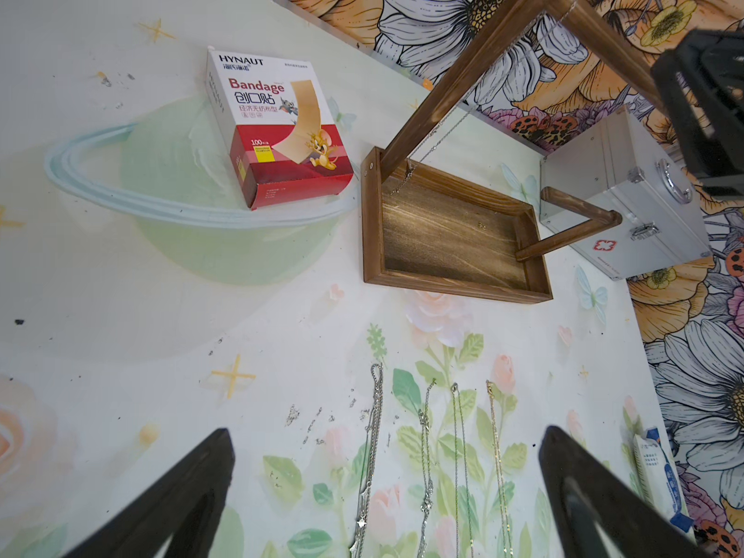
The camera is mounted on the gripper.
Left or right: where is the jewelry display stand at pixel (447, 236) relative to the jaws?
Right.
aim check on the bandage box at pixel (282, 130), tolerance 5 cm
Nope
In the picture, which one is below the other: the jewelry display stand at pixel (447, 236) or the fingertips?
The fingertips appear below the jewelry display stand at pixel (447, 236) in the picture.
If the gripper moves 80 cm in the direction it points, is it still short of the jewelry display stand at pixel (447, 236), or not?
Nope
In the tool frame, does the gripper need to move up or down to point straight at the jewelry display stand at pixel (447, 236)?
The gripper should go down.
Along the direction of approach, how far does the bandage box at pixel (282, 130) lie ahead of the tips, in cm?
It's 26.5 cm.
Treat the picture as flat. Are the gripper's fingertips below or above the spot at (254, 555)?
The gripper's fingertips appear above the spot at (254, 555) in the picture.
